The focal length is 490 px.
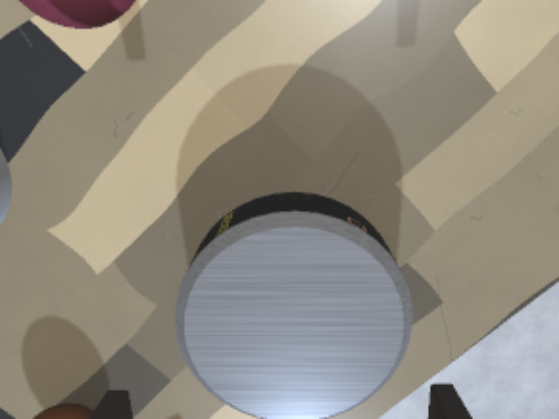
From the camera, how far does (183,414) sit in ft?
0.729

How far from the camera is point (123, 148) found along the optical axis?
0.619ft

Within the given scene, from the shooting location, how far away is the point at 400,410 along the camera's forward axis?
1018 mm

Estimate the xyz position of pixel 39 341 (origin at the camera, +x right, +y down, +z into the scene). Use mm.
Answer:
(-103, 57, 213)

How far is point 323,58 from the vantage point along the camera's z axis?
0.585ft

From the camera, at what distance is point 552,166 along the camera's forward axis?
0.615 ft

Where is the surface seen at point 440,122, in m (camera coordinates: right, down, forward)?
(0.061, -0.032, 0.184)

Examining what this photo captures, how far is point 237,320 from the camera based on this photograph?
169 mm

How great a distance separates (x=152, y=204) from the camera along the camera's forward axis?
0.195 meters

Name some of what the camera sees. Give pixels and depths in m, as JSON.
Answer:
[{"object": "can", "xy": [292, 308], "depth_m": 0.167}]

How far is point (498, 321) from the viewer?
0.206m
